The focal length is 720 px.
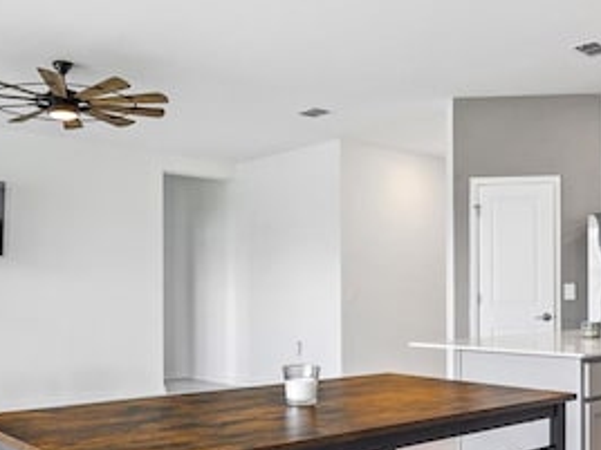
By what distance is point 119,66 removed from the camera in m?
5.16

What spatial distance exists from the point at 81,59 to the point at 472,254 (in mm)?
3366

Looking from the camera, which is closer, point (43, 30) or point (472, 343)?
point (472, 343)

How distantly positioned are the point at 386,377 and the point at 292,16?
268cm

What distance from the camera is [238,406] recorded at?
5.52 feet

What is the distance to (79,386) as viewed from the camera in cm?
722

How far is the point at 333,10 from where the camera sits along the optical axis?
4.20 m

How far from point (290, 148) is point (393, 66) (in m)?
2.95

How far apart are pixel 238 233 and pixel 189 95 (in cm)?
312

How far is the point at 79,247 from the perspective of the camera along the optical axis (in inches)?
290

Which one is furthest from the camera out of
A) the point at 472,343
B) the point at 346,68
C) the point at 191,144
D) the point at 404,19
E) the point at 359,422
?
the point at 191,144

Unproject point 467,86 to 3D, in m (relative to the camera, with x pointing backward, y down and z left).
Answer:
(-5.71, -1.06, -1.29)

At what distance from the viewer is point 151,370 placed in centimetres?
775

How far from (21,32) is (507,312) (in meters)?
4.15

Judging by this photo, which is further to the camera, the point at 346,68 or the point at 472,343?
the point at 346,68

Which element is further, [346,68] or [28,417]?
[346,68]

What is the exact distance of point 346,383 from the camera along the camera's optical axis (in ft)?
6.82

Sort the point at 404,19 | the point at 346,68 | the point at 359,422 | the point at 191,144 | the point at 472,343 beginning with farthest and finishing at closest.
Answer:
the point at 191,144 > the point at 346,68 > the point at 404,19 > the point at 472,343 > the point at 359,422

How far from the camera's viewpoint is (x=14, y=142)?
6.98 metres

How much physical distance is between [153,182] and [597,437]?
19.4 feet

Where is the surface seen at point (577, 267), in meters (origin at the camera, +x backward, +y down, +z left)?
(-5.81, 0.36, -2.23)

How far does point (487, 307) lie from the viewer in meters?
5.93

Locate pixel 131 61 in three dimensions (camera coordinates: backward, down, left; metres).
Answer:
(-5.05, -1.11, 1.17)
